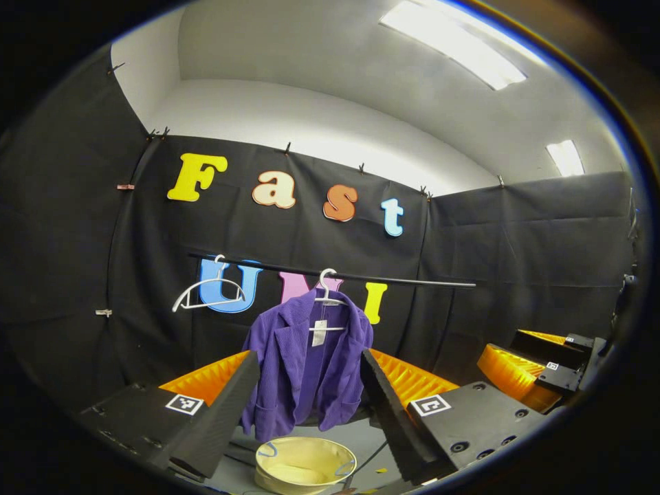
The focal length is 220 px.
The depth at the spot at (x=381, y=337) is 1.319 m.
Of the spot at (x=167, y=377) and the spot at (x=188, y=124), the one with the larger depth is the spot at (x=188, y=124).
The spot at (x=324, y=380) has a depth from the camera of 0.648 m.
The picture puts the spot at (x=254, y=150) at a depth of 1.113 m.
